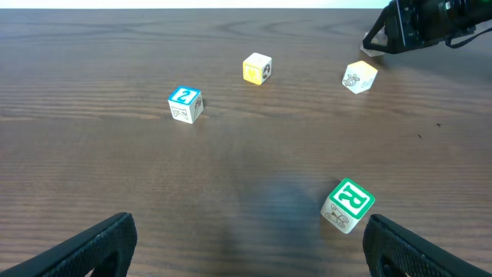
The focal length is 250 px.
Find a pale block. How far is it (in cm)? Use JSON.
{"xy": [185, 100], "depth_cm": 28.6}
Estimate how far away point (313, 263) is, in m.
0.20
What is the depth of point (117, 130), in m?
0.30
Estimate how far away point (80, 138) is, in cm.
28.9
